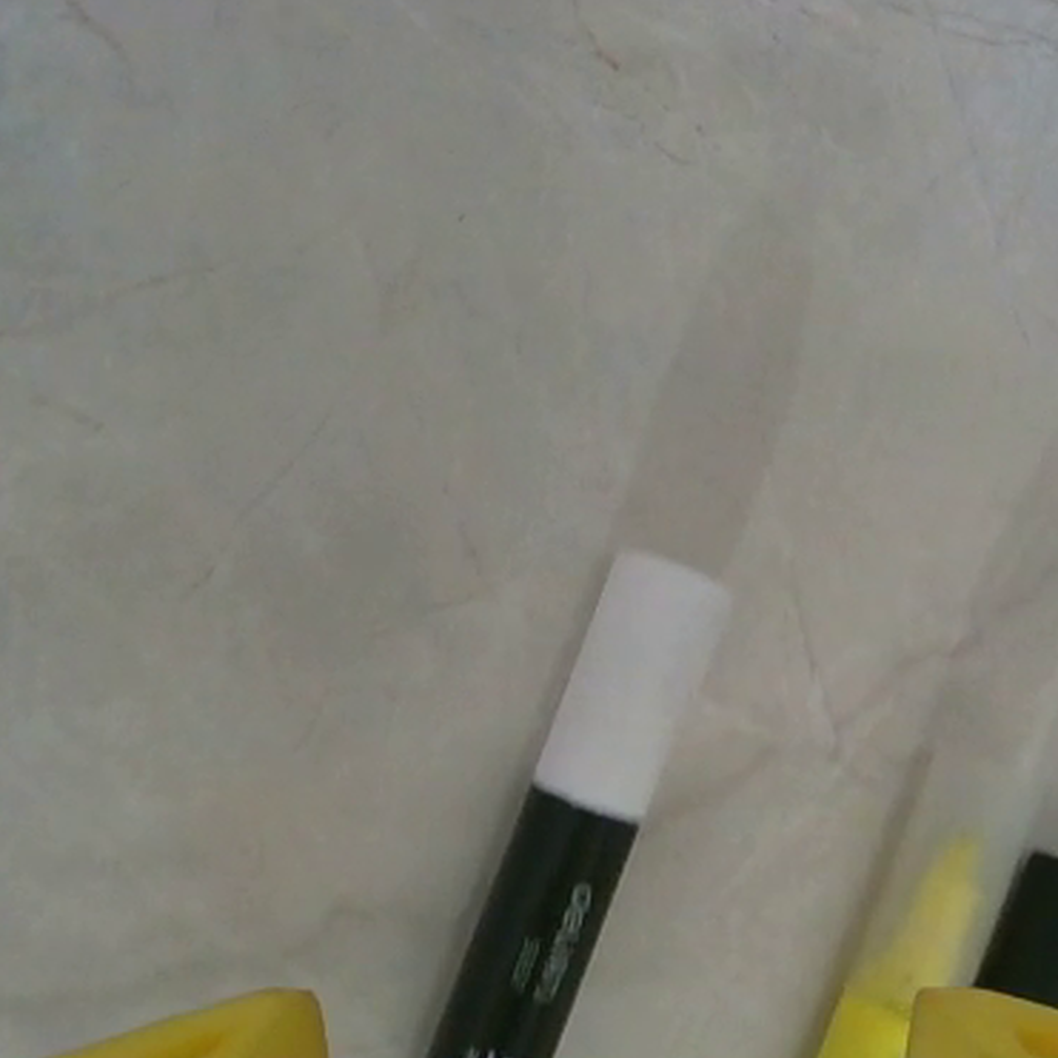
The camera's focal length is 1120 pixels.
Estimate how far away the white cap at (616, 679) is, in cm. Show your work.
Actual size ≈ 1.6 cm
Opposite edges: (577, 665), (686, 706)
Size in pixels = sqrt((686 - 577)^2 + (706 - 665)^2) = 116 px
Distance from the camera = focal length * actual size / size in pixels = 1120 * 1.6 / 116 = 15.4 cm
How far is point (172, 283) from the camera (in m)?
0.137
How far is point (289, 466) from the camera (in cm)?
14.0
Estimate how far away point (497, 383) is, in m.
0.145
